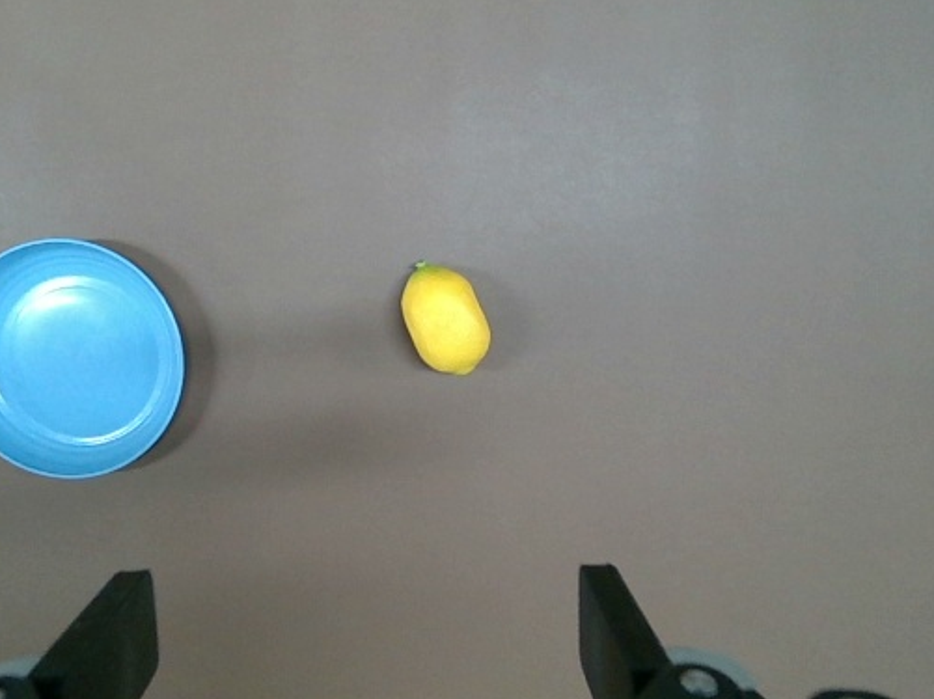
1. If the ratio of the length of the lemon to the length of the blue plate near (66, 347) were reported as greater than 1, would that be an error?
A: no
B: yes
B: yes
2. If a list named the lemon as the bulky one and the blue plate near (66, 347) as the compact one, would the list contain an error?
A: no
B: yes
B: yes
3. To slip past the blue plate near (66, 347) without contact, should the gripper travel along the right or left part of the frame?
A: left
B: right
B: right
